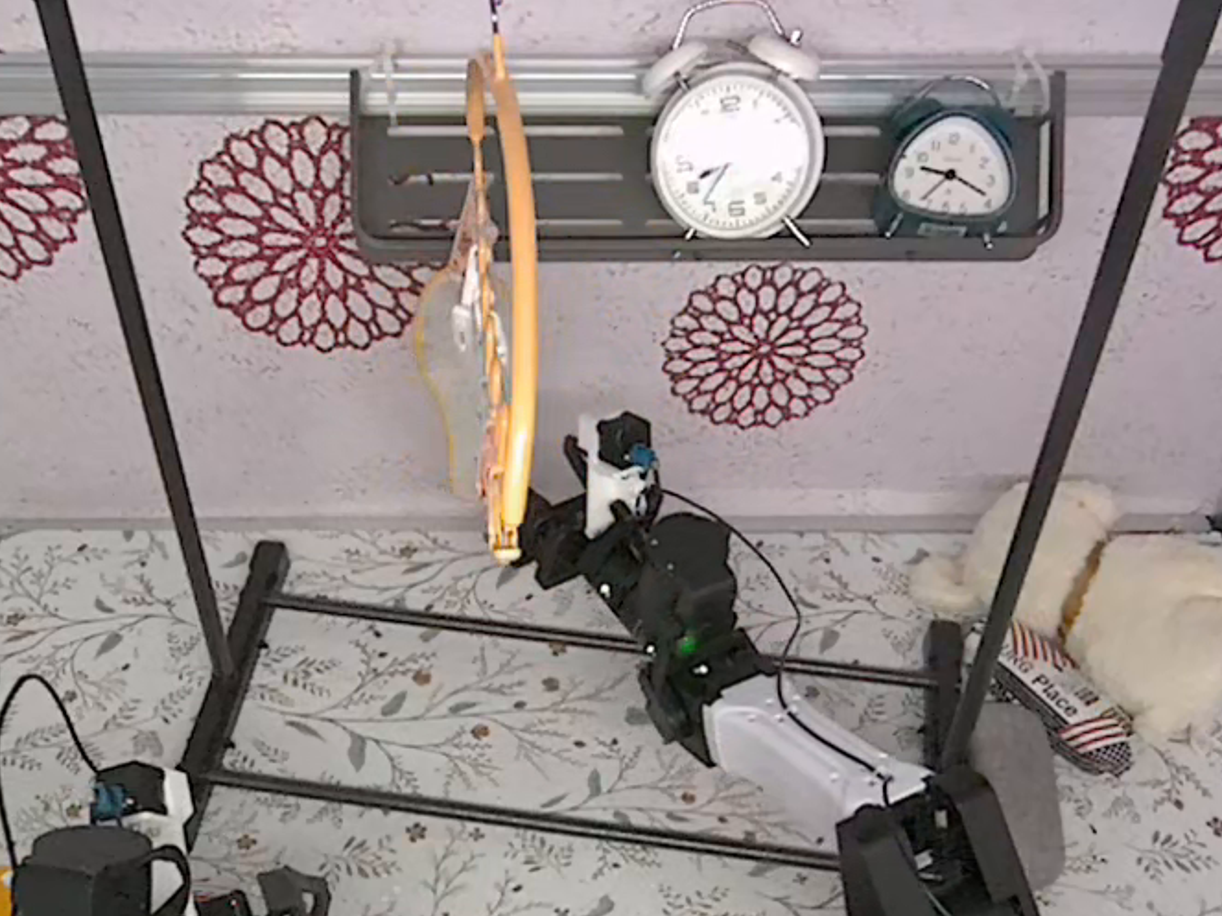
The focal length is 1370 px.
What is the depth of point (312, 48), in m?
0.942
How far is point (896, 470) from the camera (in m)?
1.248
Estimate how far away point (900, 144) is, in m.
0.909
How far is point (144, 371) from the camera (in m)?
0.863
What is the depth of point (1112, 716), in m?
1.064
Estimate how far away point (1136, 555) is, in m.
1.082
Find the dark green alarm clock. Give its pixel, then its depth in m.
(953, 159), 0.917 m
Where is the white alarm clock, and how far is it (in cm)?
(736, 152), 88.8 cm
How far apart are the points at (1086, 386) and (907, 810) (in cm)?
25.7
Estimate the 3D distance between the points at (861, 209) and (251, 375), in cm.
51.5
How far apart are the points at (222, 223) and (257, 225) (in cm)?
2.6
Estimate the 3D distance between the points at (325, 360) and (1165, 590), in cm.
69.9
